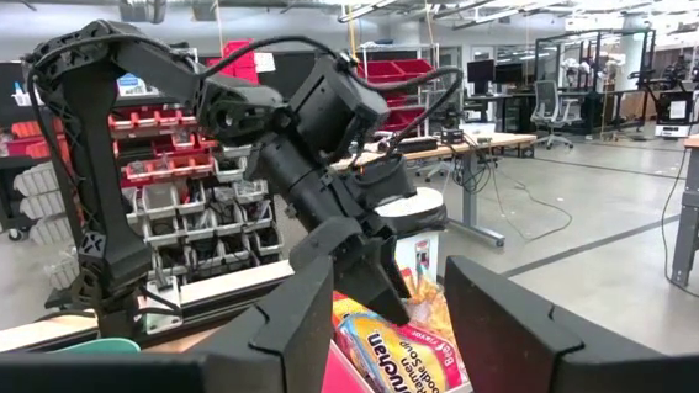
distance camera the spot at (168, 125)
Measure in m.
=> 2.04 metres
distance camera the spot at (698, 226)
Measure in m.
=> 2.13 metres
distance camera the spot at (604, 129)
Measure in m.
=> 5.66 metres
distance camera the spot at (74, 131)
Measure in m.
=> 0.47 metres
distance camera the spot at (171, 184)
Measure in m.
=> 2.07 metres
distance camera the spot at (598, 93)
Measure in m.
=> 5.42 metres
